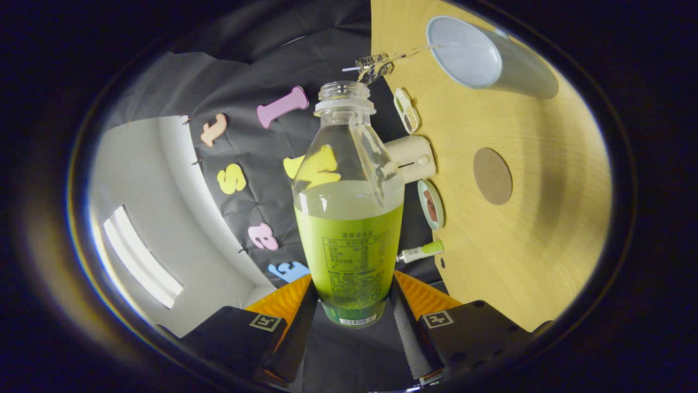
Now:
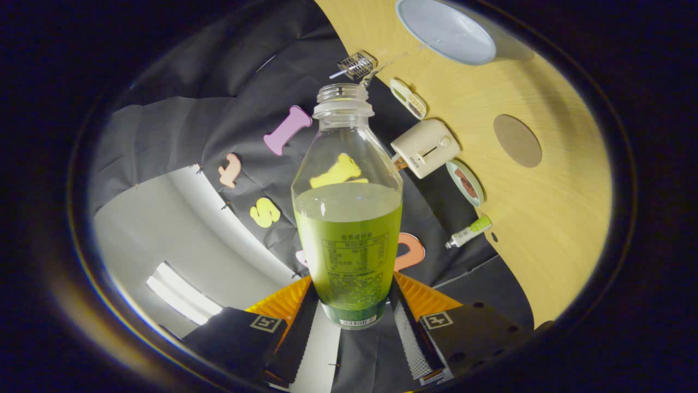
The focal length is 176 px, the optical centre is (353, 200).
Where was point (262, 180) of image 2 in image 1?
[239, 146]
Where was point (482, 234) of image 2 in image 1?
[431, 257]
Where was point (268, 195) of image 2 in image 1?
[240, 163]
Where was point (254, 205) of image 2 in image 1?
[224, 169]
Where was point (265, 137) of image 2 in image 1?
[259, 108]
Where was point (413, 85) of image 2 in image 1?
[415, 99]
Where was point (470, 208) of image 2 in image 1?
[428, 230]
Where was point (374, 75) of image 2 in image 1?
[386, 80]
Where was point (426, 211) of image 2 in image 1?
hidden
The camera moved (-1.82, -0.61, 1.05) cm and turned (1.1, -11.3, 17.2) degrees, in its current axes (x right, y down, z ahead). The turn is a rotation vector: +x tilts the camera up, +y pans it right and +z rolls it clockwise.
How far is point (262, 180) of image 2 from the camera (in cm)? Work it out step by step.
In image 1: (239, 146)
Lens distortion: too large to triangulate
Depth by eye ≈ 91.2 cm
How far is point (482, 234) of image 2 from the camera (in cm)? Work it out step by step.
In image 1: (431, 257)
Lens distortion: too large to triangulate
Depth by eye ≈ 76.6 cm
